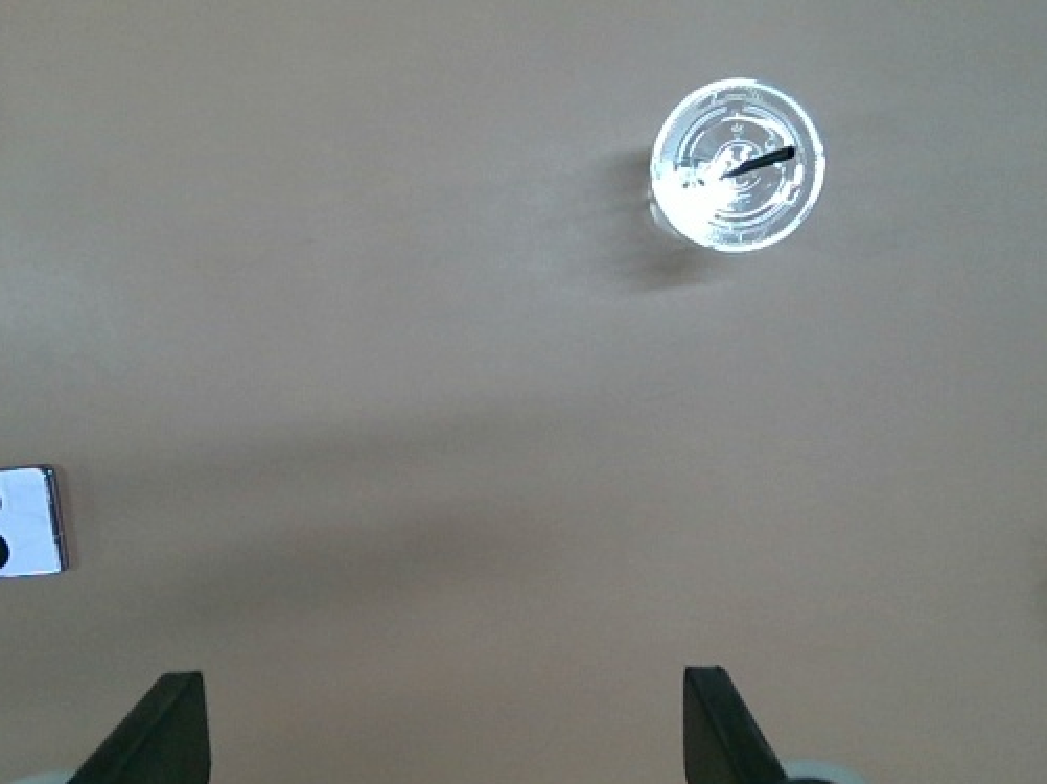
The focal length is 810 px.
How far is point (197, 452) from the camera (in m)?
0.629
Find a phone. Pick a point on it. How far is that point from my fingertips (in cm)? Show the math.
Where the fingertips would meet: pixel (447, 682), depth ~ 16.4 cm
Phone: pixel (13, 521), depth ~ 62.4 cm
Forward = object depth - fingertip depth = 62.4 - 16.4 = 46.0 cm
Right of the fingertips ~ -36.8 cm
Down from the fingertips ~ 4.4 cm
Straight-line distance = sqrt(forward**2 + right**2 + down**2) = sqrt(46.0**2 + (-36.8)**2 + 4.4**2) = 59.1 cm
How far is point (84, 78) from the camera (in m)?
0.602
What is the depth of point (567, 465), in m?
0.618
